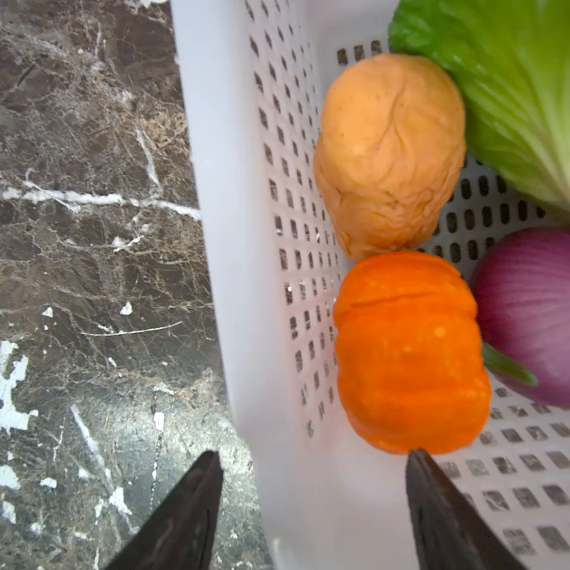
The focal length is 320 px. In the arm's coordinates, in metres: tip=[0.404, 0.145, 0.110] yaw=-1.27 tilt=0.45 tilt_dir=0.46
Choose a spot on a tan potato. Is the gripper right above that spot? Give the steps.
Tan potato: pixel (391, 153)
Going straight down, the gripper lands at: (308, 468)
Gap right in the image ≈ 0.027 m
Gap up in the image ≈ 0.091 m
Image right, in the arm's axes = (cos(yaw), sin(yaw)) = (cos(-1.27), sin(-1.27)) = (0.296, -0.955)
Image up, in the arm's axes = (-sin(yaw), cos(yaw)) = (0.955, 0.296)
Move = gap right · image right + gap up · image up = 0.027 · (0.296, -0.955) + 0.091 · (0.955, 0.296) = (0.095, 0.001) m
New position = tip + move = (0.404, 0.145) + (0.095, 0.001) = (0.499, 0.146) m
Length of the move = √(0.095² + 0.001²) = 0.095 m
Lined up (within 0.02 m)? 0.095 ≥ 0.02, so no
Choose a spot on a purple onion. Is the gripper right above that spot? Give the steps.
Purple onion: pixel (564, 321)
Going straight down, the gripper lands at: (308, 468)
Gap right in the image ≈ 0.092 m
Gap up in the image ≈ 0.036 m
Image right, in the arm's axes = (cos(yaw), sin(yaw)) = (cos(-1.27), sin(-1.27)) = (0.296, -0.955)
Image up, in the arm's axes = (-sin(yaw), cos(yaw)) = (0.955, 0.296)
Move = gap right · image right + gap up · image up = 0.092 · (0.296, -0.955) + 0.036 · (0.955, 0.296) = (0.062, -0.077) m
New position = tip + move = (0.404, 0.145) + (0.062, -0.077) = (0.466, 0.068) m
Length of the move = √(0.062² + (-0.077)²) = 0.099 m
Lined up (within 0.02 m)? 0.099 ≥ 0.02, so no
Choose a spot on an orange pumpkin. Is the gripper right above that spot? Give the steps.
Orange pumpkin: pixel (410, 355)
Going straight down, the gripper lands at: (308, 468)
Gap right in the image ≈ 0.032 m
Gap up in the image ≈ 0.029 m
Image right, in the arm's axes = (cos(yaw), sin(yaw)) = (cos(-1.27), sin(-1.27)) = (0.296, -0.955)
Image up, in the arm's axes = (-sin(yaw), cos(yaw)) = (0.955, 0.296)
Move = gap right · image right + gap up · image up = 0.032 · (0.296, -0.955) + 0.029 · (0.955, 0.296) = (0.037, -0.022) m
New position = tip + move = (0.404, 0.145) + (0.037, -0.022) = (0.441, 0.123) m
Length of the move = √(0.037² + (-0.022)²) = 0.043 m
Lined up (within 0.02 m)? 0.043 ≥ 0.02, so no
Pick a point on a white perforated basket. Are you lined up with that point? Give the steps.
White perforated basket: pixel (233, 247)
Going straight down, the gripper lands at: (308, 468)
Gap right in the image ≈ -0.020 m
Gap up in the image ≈ 0.060 m
Image right, in the arm's axes = (cos(yaw), sin(yaw)) = (cos(-1.27), sin(-1.27)) = (0.296, -0.955)
Image up, in the arm's axes = (-sin(yaw), cos(yaw)) = (0.955, 0.296)
Move = gap right · image right + gap up · image up = -0.020 · (0.296, -0.955) + 0.060 · (0.955, 0.296) = (0.051, 0.037) m
New position = tip + move = (0.404, 0.145) + (0.051, 0.037) = (0.455, 0.182) m
Length of the move = √(0.051² + 0.037²) = 0.063 m
Lined up (within 0.02 m)? 0.063 ≥ 0.02, so no
